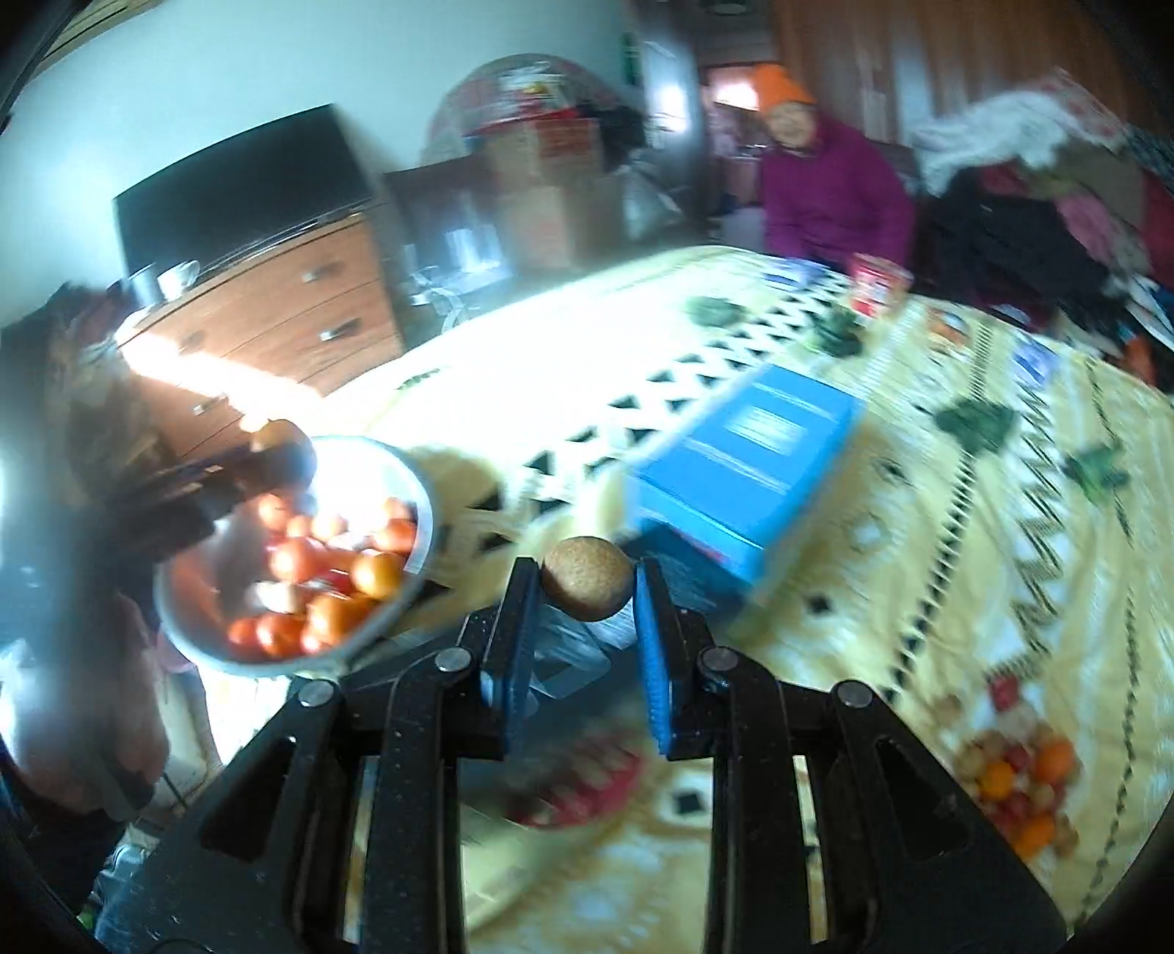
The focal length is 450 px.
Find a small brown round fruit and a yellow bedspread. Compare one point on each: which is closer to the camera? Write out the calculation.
Small brown round fruit: at (587, 580), depth ≈ 11.3 cm
Yellow bedspread: at (953, 588), depth ≈ 28.2 cm
Depths: 11.3 < 28.2
Answer: small brown round fruit
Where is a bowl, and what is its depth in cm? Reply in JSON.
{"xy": [352, 442], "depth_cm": 42.2}
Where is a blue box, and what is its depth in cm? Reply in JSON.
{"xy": [740, 470], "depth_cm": 23.0}
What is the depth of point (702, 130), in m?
2.222
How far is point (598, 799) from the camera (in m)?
0.197
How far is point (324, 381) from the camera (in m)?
1.117
